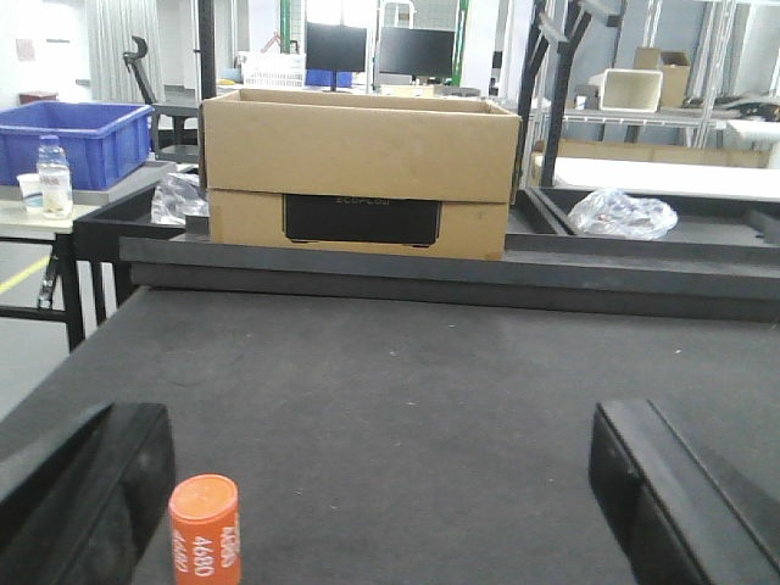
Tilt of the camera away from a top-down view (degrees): 67 deg
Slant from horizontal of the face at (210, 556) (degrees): 90 deg
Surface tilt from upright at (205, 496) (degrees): 89 deg
